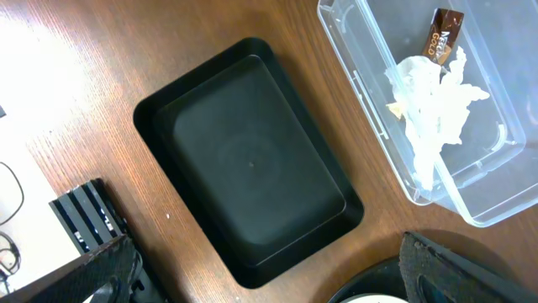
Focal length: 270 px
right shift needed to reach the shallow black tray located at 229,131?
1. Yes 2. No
2.
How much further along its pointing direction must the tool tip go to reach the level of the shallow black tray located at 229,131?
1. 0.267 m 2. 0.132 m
1.
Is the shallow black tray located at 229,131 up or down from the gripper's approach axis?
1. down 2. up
1.
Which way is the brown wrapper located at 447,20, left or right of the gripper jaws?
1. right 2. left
1.
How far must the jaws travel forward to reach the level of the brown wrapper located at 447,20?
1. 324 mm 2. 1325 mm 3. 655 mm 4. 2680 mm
1.
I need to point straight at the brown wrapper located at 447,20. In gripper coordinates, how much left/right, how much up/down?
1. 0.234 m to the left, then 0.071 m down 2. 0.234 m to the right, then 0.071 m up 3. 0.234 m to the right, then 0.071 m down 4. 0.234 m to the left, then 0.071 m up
2.
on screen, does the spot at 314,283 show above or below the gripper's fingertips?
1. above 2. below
2.
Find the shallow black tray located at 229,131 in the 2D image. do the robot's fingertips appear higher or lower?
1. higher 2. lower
2.
